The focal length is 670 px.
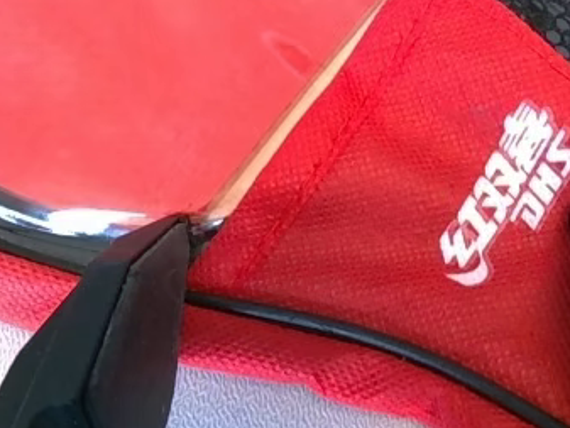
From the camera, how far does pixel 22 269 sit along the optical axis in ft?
0.404

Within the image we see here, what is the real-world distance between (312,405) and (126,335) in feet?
0.141

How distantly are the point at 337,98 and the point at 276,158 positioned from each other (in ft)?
0.055

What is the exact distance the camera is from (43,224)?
129 millimetres

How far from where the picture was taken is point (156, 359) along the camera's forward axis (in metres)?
0.101

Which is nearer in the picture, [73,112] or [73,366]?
[73,366]

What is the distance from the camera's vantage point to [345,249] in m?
0.120

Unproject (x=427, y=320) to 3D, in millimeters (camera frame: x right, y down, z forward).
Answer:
(25, 19, 115)

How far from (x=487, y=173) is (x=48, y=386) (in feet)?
0.269

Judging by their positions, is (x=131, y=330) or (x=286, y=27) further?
(x=286, y=27)

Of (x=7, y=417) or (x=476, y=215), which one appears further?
(x=476, y=215)

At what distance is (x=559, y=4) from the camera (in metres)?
0.133

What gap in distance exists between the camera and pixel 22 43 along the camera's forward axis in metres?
0.144

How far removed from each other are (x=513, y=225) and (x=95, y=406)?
7.7 centimetres

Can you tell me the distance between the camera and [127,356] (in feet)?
0.293

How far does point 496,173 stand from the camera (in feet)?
0.397

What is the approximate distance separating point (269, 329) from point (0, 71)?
0.079 metres

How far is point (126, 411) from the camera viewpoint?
88 millimetres

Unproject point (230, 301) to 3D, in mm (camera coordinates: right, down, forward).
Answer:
(-9, 15, 118)

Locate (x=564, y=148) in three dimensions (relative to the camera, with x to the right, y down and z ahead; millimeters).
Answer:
(52, -12, 120)

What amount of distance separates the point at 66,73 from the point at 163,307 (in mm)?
63
